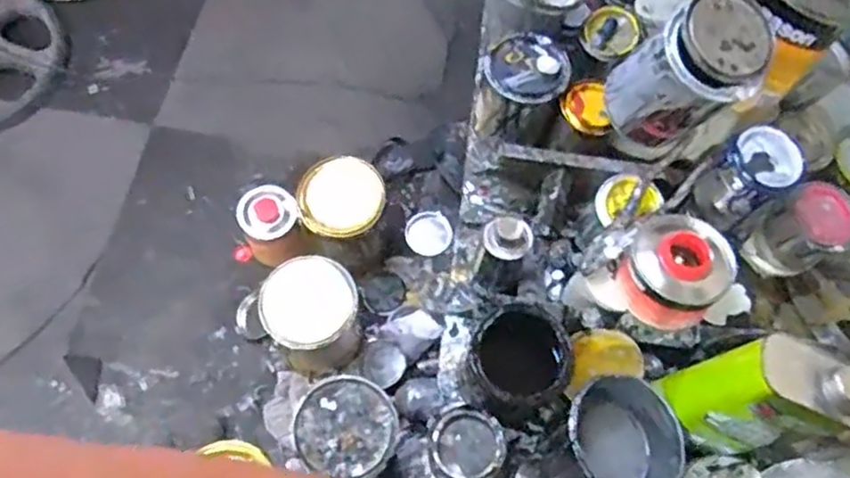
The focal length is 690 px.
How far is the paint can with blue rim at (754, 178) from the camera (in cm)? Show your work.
Endpoints: (689, 210), (793, 139)
Physical size ≈ 12.7 cm
Size in pixels = √((793 − 689)² + (210 − 139)²) = 126 px
Distance = focal length × physical size ÷ size in pixels = 690 × 12.7 ÷ 126 = 69.5 cm
